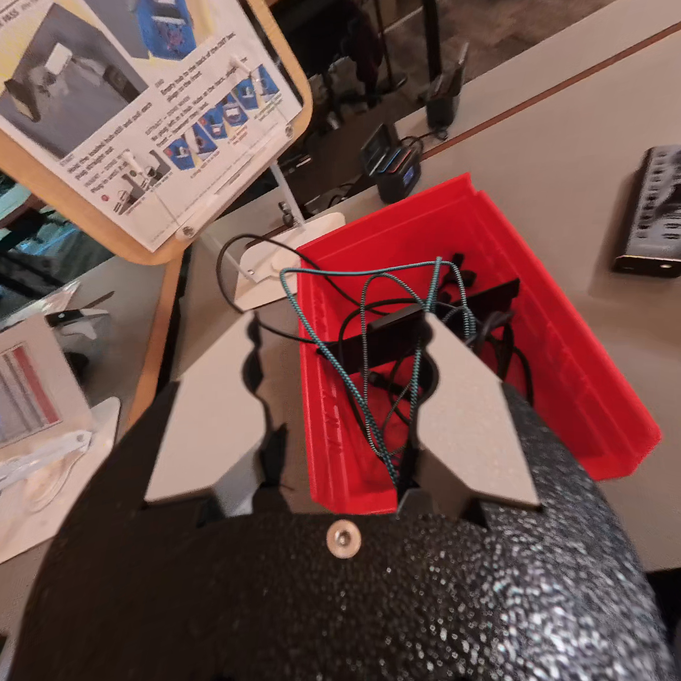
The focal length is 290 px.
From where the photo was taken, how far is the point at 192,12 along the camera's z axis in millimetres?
310

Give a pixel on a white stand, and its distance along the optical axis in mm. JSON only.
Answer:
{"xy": [265, 265], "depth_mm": 532}

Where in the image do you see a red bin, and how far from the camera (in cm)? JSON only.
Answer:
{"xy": [571, 368], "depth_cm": 21.4}

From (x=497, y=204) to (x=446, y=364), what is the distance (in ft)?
1.344

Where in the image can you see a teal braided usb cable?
(335, 363)

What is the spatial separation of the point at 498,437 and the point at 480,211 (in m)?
0.296

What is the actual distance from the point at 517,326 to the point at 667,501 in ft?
0.539

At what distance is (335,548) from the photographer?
0.167 ft

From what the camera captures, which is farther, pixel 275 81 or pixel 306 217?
pixel 306 217

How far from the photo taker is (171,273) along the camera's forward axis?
59.5 cm

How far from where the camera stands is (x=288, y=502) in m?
0.315

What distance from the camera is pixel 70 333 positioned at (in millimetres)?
521

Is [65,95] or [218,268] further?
[218,268]

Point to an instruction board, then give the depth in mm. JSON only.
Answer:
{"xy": [147, 110], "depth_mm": 315}

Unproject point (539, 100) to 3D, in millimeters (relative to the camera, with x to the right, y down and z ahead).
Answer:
(329, -396, 473)

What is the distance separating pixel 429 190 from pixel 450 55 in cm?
279.1

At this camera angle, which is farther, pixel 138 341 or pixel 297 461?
pixel 138 341

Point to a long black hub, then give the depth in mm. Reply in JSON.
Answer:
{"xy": [655, 221], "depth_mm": 285}

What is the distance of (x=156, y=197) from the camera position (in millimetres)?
341

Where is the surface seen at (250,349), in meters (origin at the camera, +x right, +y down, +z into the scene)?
(-0.033, 0.003, 0.104)

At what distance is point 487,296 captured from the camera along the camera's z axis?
0.257m

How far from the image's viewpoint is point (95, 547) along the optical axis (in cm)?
5.2
